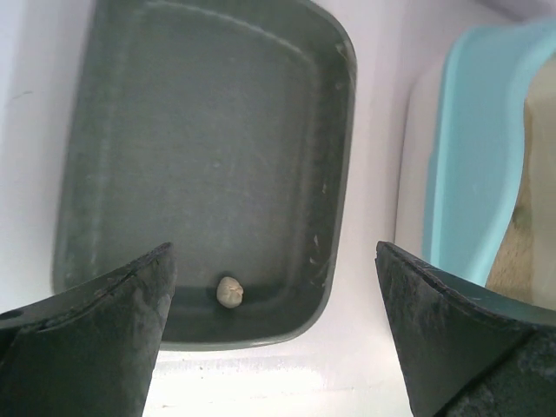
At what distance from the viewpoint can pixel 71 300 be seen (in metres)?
0.086

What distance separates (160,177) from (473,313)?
322mm

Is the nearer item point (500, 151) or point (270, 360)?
point (500, 151)

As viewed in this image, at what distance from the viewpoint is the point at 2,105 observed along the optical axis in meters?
0.297

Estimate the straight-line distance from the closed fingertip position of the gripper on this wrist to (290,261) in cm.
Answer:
25.4

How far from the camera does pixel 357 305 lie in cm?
44.3

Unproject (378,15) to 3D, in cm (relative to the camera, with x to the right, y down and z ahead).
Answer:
(13.3, -26.4, 45.6)

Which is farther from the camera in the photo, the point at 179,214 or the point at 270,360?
the point at 270,360

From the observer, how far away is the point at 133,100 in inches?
13.21

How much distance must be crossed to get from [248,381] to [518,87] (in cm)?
42.3

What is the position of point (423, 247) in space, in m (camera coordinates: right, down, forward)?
(0.161, 0.043, 0.380)

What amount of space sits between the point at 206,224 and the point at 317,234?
12.3cm

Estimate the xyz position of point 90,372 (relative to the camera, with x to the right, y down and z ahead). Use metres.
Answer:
(-0.047, 0.040, 0.082)

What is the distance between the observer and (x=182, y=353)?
1.170 ft

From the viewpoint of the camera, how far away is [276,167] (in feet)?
1.299

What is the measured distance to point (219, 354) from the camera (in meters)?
0.373

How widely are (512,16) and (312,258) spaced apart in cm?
54.5

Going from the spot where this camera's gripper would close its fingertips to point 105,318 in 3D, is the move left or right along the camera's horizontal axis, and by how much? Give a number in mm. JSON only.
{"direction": "left", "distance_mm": 44}

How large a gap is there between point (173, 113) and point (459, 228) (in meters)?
0.326

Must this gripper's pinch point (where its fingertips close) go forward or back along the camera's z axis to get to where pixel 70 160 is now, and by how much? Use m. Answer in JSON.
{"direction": "forward", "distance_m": 0.115}

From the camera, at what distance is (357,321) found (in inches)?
17.45

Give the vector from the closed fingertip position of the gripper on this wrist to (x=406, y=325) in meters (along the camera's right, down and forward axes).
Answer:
(0.046, 0.022, -0.033)

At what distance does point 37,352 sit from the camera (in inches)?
2.54

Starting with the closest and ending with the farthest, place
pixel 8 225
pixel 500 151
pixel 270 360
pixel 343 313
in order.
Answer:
pixel 8 225 < pixel 500 151 < pixel 270 360 < pixel 343 313

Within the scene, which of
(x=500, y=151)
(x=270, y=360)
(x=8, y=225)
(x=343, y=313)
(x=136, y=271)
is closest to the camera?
(x=136, y=271)

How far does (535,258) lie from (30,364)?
69.2 cm

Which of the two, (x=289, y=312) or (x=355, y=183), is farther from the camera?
(x=355, y=183)
